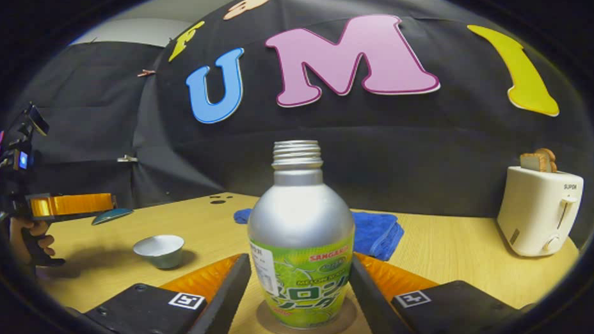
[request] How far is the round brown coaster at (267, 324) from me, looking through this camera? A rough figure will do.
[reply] The depth is 12 cm.
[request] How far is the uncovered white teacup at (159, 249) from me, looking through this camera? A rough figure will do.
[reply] The depth is 25 cm.
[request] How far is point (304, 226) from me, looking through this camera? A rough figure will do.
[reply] The depth is 10 cm.
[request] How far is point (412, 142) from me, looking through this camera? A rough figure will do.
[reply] The depth is 38 cm.
